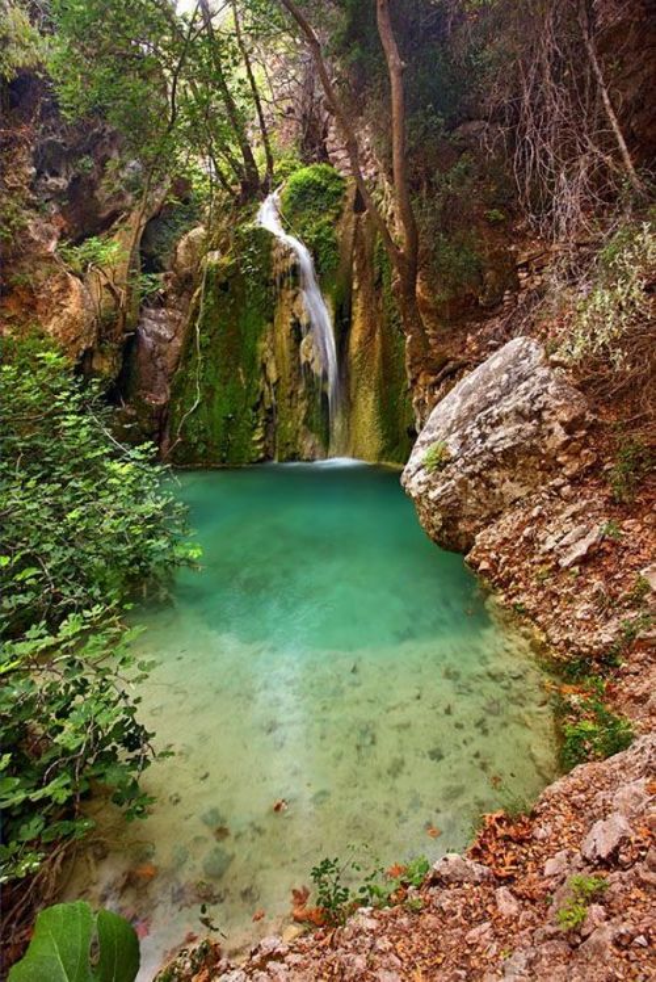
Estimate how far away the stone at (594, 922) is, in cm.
116.1
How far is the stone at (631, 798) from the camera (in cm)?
156.1
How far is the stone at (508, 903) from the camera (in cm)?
148.1
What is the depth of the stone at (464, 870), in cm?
172.2
